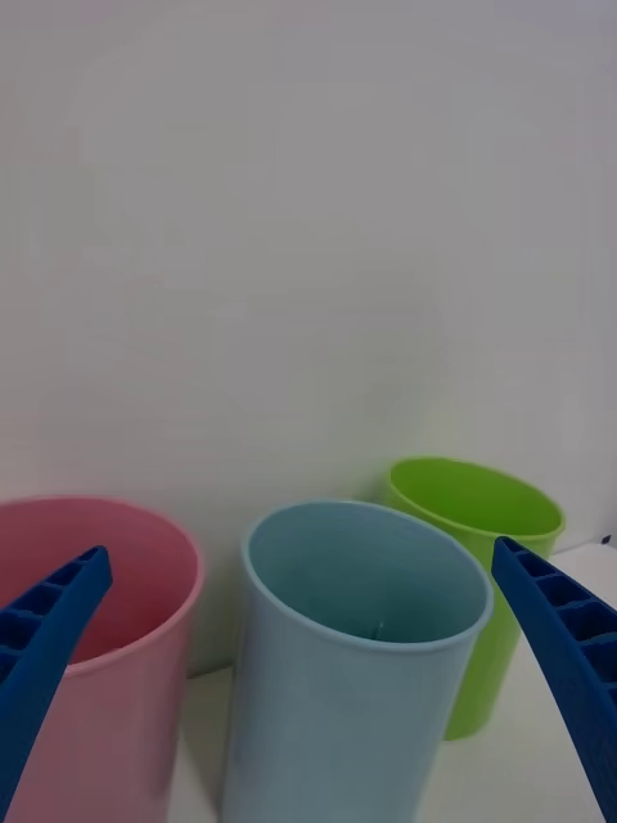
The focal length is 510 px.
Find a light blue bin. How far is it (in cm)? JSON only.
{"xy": [347, 696], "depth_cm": 27.3}
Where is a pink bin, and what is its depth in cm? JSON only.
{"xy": [116, 669], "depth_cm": 23.3}
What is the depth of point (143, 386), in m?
0.371
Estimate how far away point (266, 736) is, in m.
0.302
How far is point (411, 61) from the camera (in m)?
0.400
